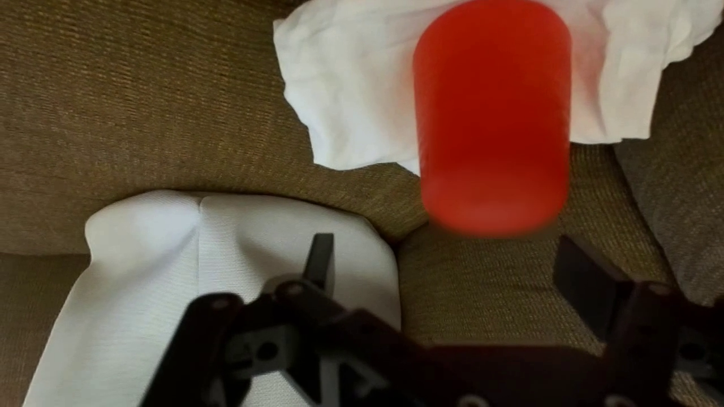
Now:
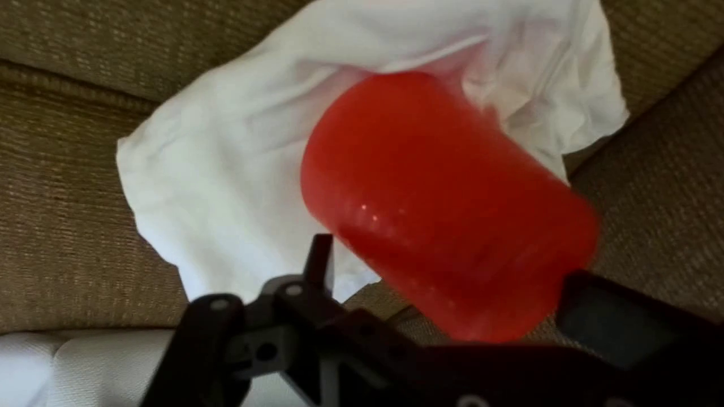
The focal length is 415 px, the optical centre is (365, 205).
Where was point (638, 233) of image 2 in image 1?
[701, 127]
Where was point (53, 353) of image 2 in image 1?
[198, 203]
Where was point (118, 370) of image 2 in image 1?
[245, 221]
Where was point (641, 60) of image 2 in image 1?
out of view
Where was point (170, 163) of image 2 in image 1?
[320, 46]
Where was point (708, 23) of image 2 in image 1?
out of view
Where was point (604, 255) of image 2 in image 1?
[665, 148]
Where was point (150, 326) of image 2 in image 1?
[262, 192]
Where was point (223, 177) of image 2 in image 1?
[359, 59]
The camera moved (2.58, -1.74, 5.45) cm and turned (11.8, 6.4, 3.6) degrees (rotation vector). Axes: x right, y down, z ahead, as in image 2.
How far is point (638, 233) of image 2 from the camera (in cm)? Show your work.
Same point in image 1: (701, 127)
Lens distortion: small
Without the rotation = (701, 127) rotated by (-11.8, -6.4, -3.6) degrees = (622, 199)
Disparity in y = 199 − 233 = -34 px
Pixels from centre = 199 − 205 = -6 px
Depth = (focal length × move down − pixels from centre × move ahead) / disparity = (415 × (-1.74) − (-6) × 5.45) / (-34) = (-722.1 − (-32.7)) / (-34) = -689.4 / (-34) = 20.3 cm
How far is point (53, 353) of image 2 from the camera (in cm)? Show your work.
Same point in image 1: (198, 203)
Lens distortion: small
Without the rotation = (198, 203) rotated by (-11.8, -6.4, -3.6) degrees = (139, 305)
Disparity in x = 139 − 53 = 86 px
Pixels from centre = 139 − 365 = -226 px
Depth = (focal length × move right − pixels from centre × move ahead) / disparity = (415 × 2.58 − (-226) × 5.45) / 86 = (1070.7 − (-1231.7)) / 86 = 2302.4 / 86 = 26.8 cm
